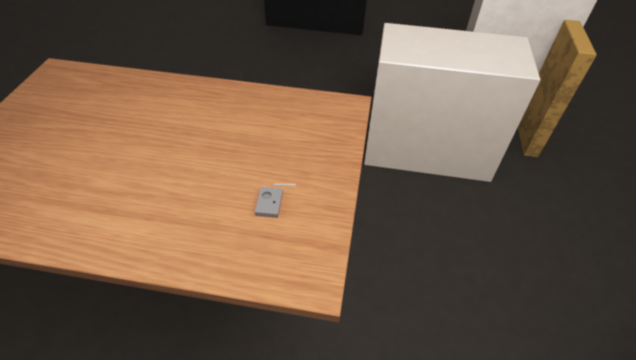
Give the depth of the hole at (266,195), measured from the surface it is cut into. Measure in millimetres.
7 mm
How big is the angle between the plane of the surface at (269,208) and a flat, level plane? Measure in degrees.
1°
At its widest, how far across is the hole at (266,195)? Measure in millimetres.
22 mm
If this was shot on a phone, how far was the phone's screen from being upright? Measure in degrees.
48°
